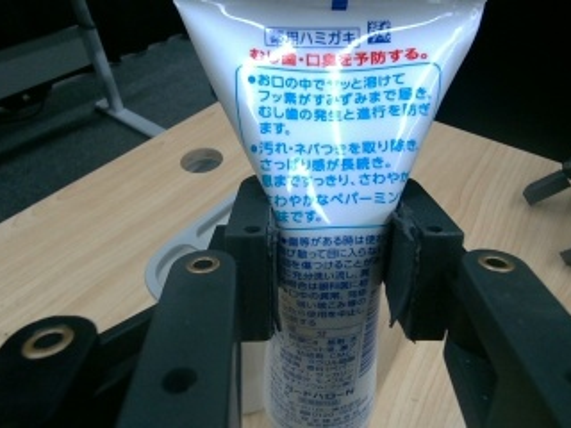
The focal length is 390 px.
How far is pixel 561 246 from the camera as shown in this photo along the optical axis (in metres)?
0.356

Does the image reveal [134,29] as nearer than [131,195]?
No

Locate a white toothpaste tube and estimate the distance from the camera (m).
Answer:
(336,134), 0.087 m

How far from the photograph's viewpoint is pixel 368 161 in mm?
88

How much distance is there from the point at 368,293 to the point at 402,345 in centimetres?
21.7

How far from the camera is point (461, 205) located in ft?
1.315

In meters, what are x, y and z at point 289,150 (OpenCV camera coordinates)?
(0.001, -0.014, 0.088)

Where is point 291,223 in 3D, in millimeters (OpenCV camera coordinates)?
(2, 2, 93)

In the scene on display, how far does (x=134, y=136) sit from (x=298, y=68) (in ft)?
5.669

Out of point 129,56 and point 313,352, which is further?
point 129,56

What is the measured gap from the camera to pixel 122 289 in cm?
33.6

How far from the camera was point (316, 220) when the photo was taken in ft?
0.301

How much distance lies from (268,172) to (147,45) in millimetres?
2545

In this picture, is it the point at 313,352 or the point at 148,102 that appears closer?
the point at 313,352

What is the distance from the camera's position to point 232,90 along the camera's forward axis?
0.284 feet

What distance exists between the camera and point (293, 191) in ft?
0.297

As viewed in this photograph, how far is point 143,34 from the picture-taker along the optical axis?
7.409 ft

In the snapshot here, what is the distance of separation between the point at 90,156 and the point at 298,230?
168.8 centimetres
